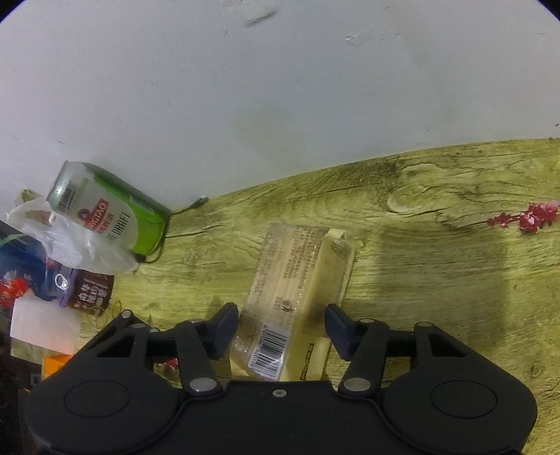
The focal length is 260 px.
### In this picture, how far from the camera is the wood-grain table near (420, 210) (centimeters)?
Somewhere near 16.9 cm.

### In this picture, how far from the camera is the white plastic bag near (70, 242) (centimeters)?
Somewhere near 25.5 cm.

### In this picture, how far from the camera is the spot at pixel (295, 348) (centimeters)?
Somewhere near 13.6 cm.

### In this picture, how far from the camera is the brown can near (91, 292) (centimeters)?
Somewhere near 32.3 cm.

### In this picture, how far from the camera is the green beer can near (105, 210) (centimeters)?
Somewhere near 24.7 cm.

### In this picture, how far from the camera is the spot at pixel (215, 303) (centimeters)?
Somewhere near 23.3 cm.

